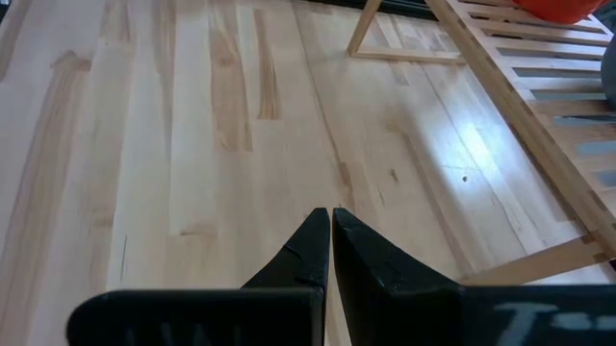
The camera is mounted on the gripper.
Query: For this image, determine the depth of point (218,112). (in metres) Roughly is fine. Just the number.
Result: 0.37
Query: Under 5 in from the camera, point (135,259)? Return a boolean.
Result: false
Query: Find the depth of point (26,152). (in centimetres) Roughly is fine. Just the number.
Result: 29
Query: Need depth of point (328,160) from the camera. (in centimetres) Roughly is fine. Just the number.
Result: 38
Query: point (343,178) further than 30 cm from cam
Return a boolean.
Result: true
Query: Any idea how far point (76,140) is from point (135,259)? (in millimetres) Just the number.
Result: 141
